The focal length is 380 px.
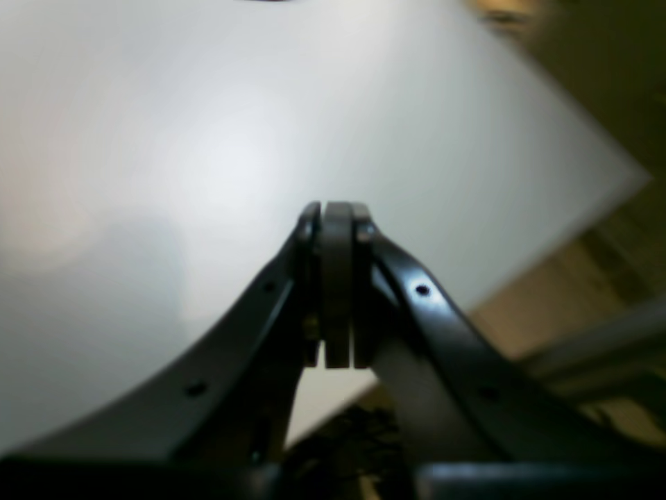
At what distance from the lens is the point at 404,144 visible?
17.35 inches

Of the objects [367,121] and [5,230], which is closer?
[5,230]

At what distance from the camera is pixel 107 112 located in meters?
0.270

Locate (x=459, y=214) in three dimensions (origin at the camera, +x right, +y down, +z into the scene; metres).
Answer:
(0.139, -0.039, 0.412)

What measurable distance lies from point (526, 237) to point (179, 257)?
398mm

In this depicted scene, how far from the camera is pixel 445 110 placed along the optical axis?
53.6 cm

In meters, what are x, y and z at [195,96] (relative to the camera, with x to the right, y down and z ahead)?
(-0.114, -0.128, 0.321)

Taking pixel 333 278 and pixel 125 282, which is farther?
pixel 125 282

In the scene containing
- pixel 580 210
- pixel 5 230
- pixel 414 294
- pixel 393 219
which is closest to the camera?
pixel 414 294

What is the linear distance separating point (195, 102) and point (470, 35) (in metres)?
0.588

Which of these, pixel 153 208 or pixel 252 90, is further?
pixel 252 90

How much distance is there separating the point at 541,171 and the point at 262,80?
0.412 m

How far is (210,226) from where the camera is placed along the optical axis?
259 mm

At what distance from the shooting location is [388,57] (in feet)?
1.796

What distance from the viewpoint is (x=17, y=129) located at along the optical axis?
0.233m

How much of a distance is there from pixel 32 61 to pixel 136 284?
0.184 m

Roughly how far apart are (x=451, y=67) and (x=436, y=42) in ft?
0.212

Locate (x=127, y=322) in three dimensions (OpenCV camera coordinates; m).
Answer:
(-0.109, 0.038, 0.204)

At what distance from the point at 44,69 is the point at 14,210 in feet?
0.402

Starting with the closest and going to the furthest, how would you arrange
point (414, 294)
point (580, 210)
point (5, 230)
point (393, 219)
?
point (414, 294) < point (5, 230) < point (393, 219) < point (580, 210)

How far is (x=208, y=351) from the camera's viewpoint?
6.6 cm

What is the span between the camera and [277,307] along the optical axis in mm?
77

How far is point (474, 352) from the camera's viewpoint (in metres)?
0.065
